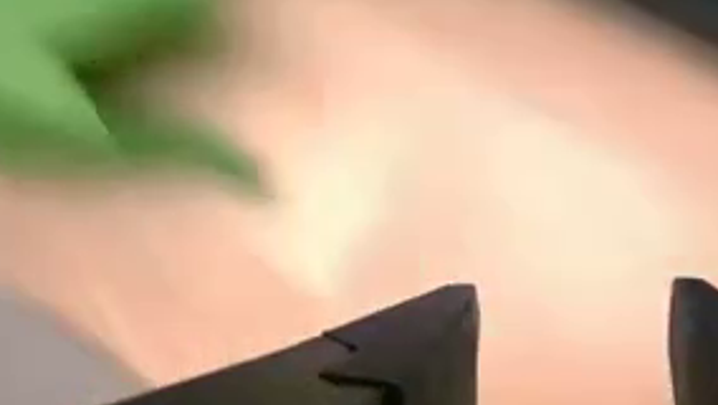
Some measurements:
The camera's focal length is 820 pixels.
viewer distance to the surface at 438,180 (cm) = 21.9
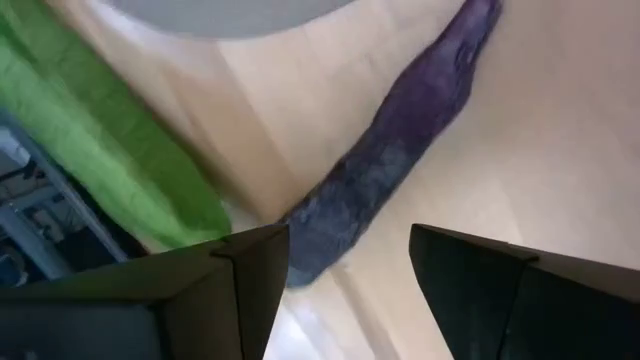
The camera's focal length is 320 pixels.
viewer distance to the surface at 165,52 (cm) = 19.1
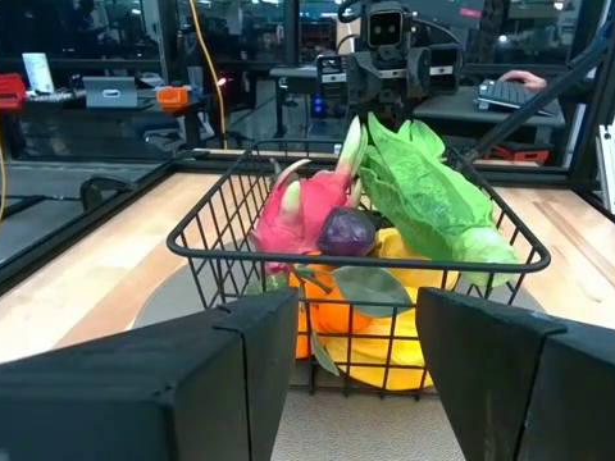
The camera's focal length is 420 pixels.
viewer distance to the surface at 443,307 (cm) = 9.4
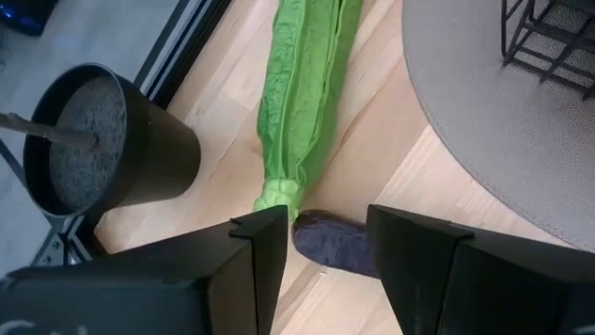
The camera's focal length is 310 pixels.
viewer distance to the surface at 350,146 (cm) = 25.4
